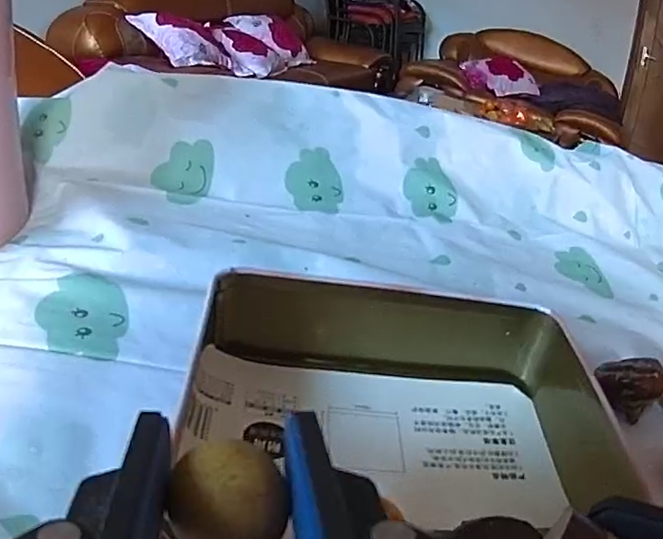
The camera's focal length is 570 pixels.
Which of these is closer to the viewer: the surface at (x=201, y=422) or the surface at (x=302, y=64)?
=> The surface at (x=201, y=422)
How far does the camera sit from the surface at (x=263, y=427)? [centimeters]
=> 20.8 cm
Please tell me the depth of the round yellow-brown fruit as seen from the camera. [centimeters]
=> 9.7 cm
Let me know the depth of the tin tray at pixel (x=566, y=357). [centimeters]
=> 21.8 cm
